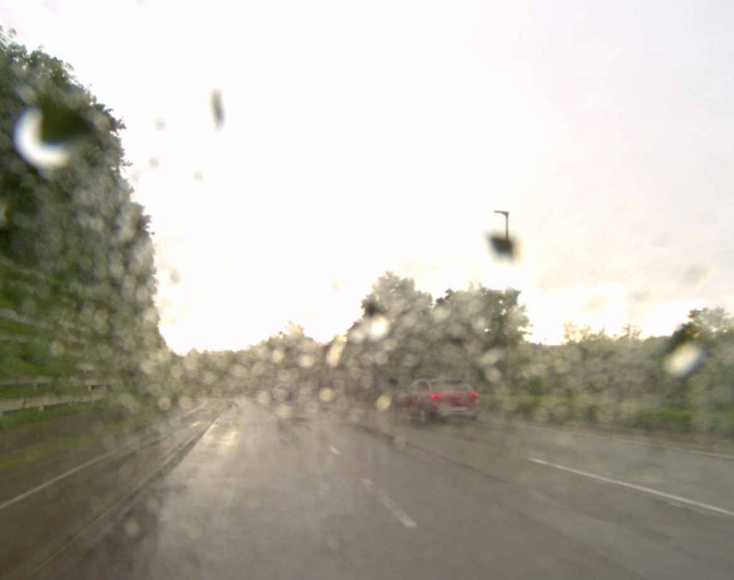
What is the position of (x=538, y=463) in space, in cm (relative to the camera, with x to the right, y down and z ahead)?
(308, 318, 1054)

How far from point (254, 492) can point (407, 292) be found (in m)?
33.8

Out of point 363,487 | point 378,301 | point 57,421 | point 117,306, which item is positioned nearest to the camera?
point 363,487

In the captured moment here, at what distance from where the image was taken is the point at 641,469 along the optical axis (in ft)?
32.4

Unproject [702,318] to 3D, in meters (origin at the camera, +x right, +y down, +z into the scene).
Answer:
(37.72, 3.91, 71.63)

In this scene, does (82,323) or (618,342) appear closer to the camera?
(82,323)

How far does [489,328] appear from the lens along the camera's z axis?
32397mm

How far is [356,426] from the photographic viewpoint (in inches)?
764

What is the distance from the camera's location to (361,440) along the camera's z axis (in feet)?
49.2

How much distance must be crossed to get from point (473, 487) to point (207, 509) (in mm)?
3859

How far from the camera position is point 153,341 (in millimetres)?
35947

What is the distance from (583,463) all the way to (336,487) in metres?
4.92

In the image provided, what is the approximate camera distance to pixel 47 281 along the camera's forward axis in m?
18.9

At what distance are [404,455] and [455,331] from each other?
23.3m

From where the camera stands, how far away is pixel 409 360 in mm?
38956

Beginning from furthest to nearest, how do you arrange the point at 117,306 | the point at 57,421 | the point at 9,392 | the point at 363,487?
1. the point at 117,306
2. the point at 57,421
3. the point at 9,392
4. the point at 363,487

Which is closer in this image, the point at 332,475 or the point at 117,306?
the point at 332,475

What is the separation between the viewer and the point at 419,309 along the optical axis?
1732 inches

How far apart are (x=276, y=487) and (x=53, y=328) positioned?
12095 mm

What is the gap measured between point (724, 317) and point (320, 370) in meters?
47.6

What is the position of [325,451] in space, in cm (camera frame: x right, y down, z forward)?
(-96, 368, 1271)

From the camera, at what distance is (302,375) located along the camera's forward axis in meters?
64.7
